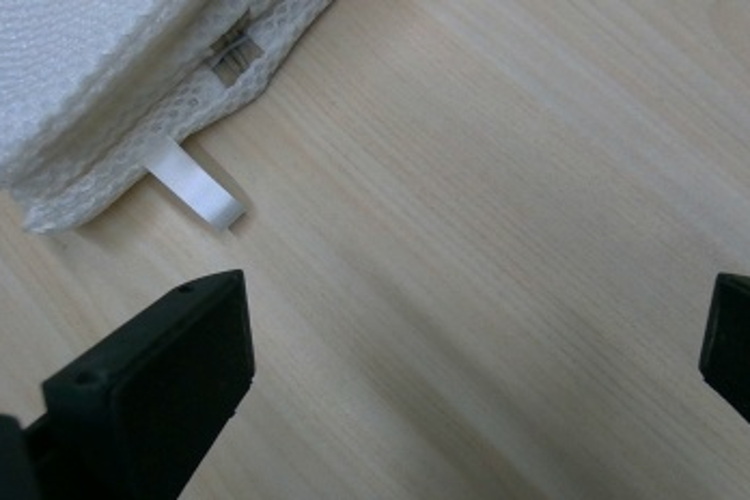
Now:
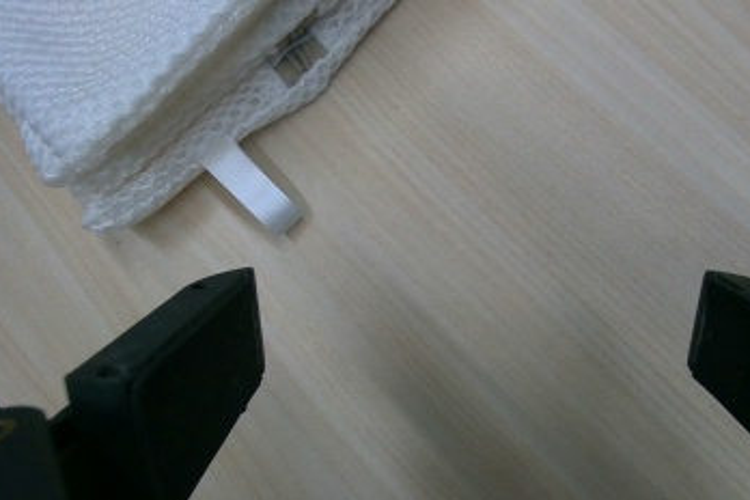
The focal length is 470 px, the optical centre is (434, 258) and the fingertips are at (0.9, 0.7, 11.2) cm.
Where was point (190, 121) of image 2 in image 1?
[129, 123]
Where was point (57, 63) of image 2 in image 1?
out of view
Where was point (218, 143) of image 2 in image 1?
[159, 143]
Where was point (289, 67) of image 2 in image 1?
[227, 68]
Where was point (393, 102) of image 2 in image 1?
[330, 98]
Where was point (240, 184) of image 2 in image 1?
[183, 183]
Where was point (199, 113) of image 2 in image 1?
[139, 115]
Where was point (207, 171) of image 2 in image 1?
[150, 172]
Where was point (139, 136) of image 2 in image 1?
[76, 139]
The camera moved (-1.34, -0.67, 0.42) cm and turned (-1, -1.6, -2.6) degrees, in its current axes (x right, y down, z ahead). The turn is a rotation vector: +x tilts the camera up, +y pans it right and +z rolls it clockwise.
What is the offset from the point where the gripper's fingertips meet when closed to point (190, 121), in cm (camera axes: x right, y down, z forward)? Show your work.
Same point in image 1: (129, 123)
Lens distortion: small
Without the rotation = (129, 123) rotated by (1, 1.6, 2.6) degrees = (152, 103)
Shift in x = 152 - 190 = -38 px
Pixels from centre = 152 - 434 = -282 px
Depth = (focal length * move right - pixels from centre * move ahead) / shift = (470 * (-1.34) - (-282) * 0.42) / (-38) = (-629.8 - (-118.44)) / (-38) = -511.36 / (-38) = 13.5 cm
Right of the camera = (x - centre x) * depth / focal length = (190 - 434) * 13.5 / 470 = -7.0 cm
Down from the camera = (y - centre y) * depth / focal length = (121 - 258) * 13.5 / 470 = -3.9 cm
From the fingertips = (right, down, depth) - fingertips = (-7.0, -3.9, 13.5) - (0.9, 0.7, 11.2) = (-7.9, -4.6, 2.3) cm
Is that point where the fingertips would close? no
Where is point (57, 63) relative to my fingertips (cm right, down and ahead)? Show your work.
Same point in image 1: out of view, so can't triangulate
Depth: about 11.8 cm
Right of the camera = (x - centre x) * depth / focal length = (57 - 434) * 11.8 / 470 = -9.5 cm
Down from the camera = (y - centre y) * depth / focal length = (63 - 258) * 11.8 / 470 = -4.9 cm
From the fingertips = (right, down, depth) - fingertips = (-9.5, -4.9, 11.8) - (0.9, 0.7, 11.2) = (-10.4, -5.6, 0.6) cm
Is that point where the fingertips would close? no
